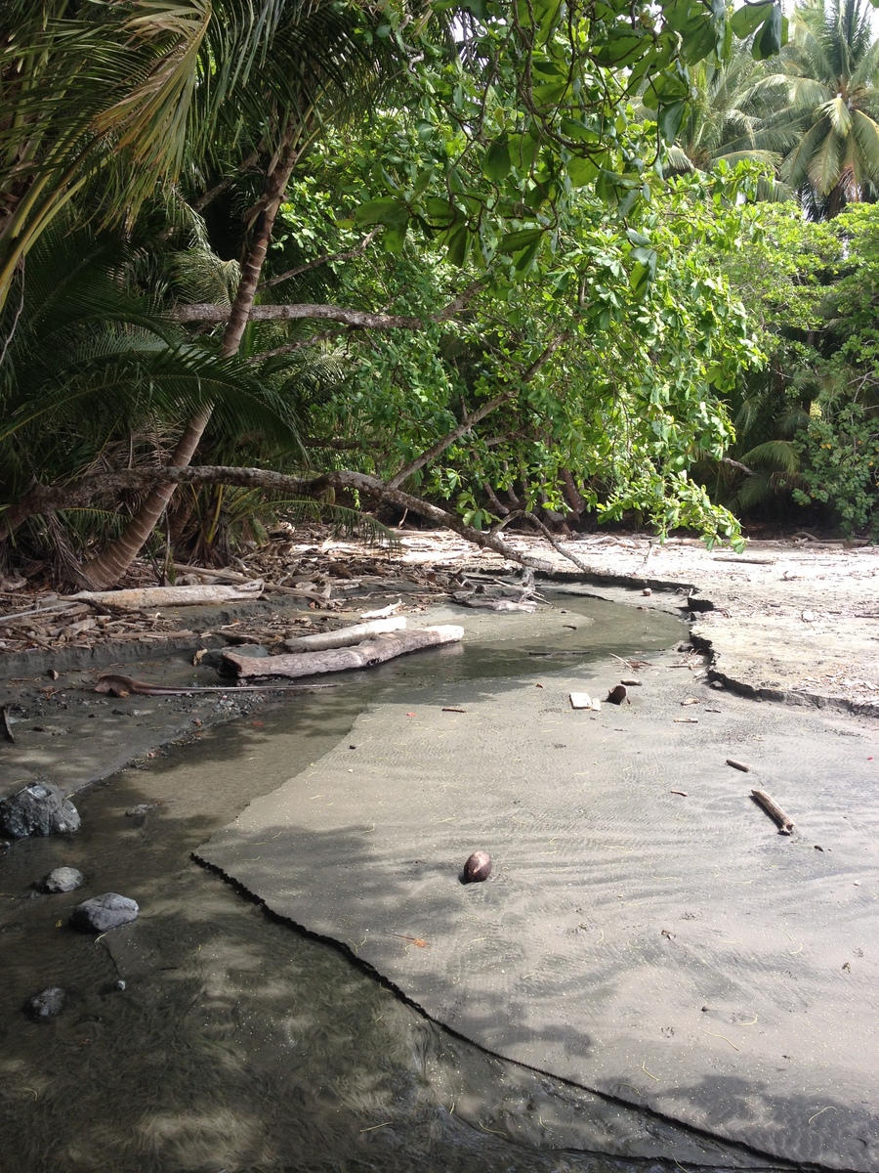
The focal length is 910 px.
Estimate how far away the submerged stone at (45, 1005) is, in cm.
295.3
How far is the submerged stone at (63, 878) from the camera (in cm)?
380.1
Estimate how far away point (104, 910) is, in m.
3.482
